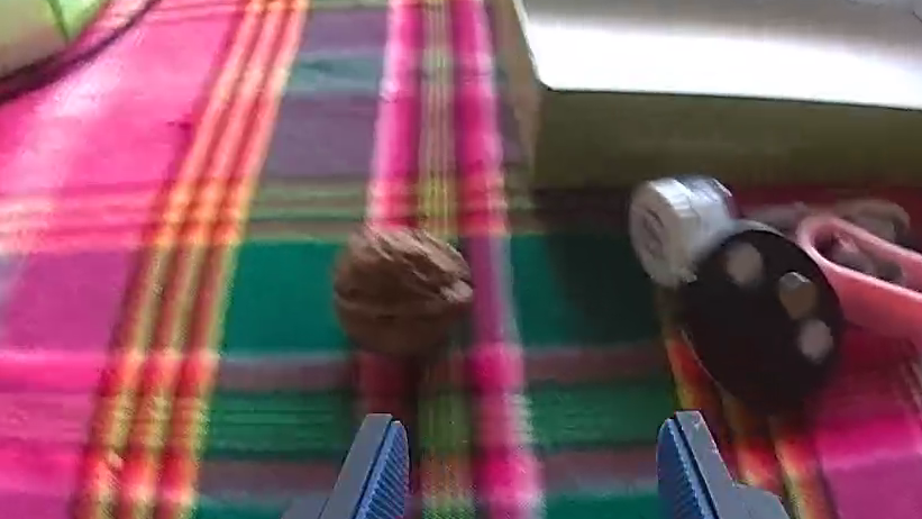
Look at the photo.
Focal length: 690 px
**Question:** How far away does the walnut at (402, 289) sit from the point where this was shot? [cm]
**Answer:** 15.0cm.

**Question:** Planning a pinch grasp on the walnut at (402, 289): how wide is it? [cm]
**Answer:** 3.1cm.

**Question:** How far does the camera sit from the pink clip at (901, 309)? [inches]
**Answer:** 6.7in.

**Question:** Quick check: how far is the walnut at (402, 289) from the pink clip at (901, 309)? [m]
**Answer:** 0.131m.

